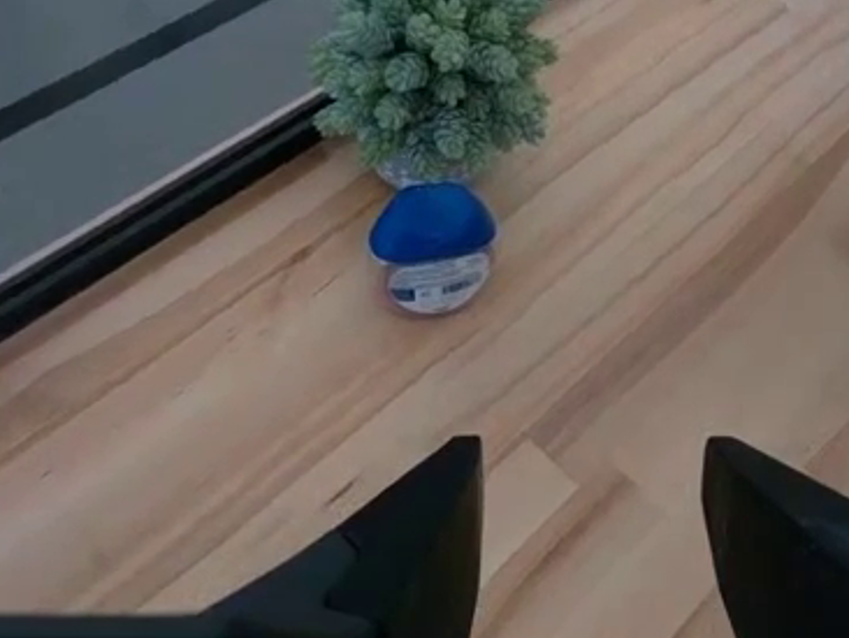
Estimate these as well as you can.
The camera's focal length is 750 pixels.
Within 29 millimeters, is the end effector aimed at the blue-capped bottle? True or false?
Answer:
false
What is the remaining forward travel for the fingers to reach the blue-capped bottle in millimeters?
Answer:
303 millimeters
